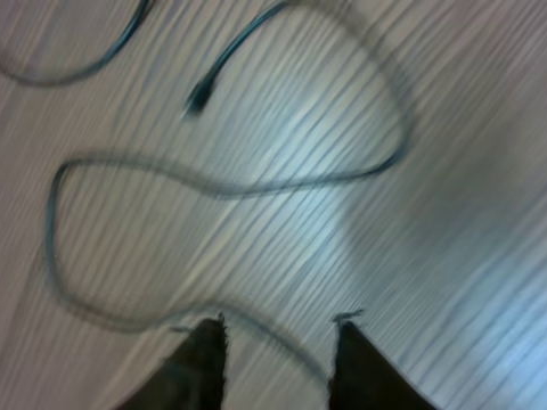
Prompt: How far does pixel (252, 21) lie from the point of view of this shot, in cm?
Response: approx. 25.9 cm

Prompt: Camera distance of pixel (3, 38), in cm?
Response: approx. 30.9 cm

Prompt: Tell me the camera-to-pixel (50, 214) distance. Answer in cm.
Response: approx. 31.7 cm

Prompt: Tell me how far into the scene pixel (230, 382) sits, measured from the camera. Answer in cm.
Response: approx. 29.5 cm

